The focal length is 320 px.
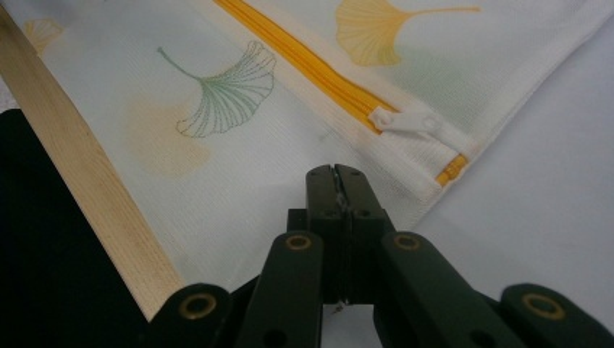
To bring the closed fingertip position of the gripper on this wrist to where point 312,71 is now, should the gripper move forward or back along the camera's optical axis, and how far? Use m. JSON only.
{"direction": "forward", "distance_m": 0.023}

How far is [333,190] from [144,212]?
8.9 cm

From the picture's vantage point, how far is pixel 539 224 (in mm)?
99

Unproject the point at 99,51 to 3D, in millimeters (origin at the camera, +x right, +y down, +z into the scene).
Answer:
(-111, -66, 168)

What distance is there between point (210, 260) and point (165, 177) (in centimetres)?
4.1

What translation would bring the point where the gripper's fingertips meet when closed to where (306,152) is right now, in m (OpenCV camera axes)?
(-0.009, -0.015, 0.009)

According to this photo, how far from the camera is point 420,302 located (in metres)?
0.049

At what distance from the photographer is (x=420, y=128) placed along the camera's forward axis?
0.113 metres

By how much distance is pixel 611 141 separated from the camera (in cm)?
10.5

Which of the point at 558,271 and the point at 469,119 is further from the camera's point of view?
the point at 469,119

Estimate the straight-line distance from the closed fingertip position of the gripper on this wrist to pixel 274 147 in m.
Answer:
0.030

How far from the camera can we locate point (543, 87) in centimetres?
11.6

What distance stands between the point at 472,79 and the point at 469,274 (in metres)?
0.074

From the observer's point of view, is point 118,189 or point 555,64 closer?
point 555,64

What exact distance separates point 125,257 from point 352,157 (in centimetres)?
11.2

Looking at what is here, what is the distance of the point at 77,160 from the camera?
0.171 m

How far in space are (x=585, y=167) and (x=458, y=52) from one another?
6.1 cm

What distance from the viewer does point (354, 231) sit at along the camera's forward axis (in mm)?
69

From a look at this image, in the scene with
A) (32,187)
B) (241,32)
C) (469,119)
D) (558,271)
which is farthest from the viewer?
(32,187)

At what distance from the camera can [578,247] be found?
0.311 feet

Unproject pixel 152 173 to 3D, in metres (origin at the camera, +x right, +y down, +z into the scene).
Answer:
(-0.066, 0.000, 0.134)

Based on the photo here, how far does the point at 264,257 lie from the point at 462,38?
0.119m

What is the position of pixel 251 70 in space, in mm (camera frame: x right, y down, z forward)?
(-25, -46, 142)

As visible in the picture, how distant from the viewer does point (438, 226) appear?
103mm

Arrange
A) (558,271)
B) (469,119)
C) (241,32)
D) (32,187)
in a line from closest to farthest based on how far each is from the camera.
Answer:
(558,271), (469,119), (241,32), (32,187)

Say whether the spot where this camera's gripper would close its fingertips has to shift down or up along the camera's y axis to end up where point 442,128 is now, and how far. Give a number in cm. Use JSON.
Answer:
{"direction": "up", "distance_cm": 2.3}
